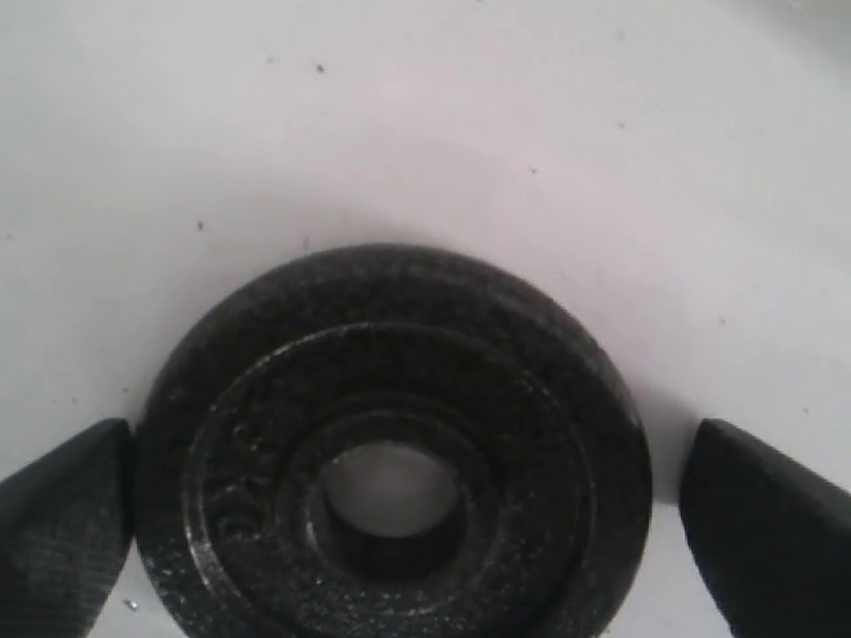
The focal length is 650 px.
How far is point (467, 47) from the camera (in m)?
0.11
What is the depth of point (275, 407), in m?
0.11
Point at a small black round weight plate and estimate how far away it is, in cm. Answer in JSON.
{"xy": [423, 351], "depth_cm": 10.8}
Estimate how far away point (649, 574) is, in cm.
13.1
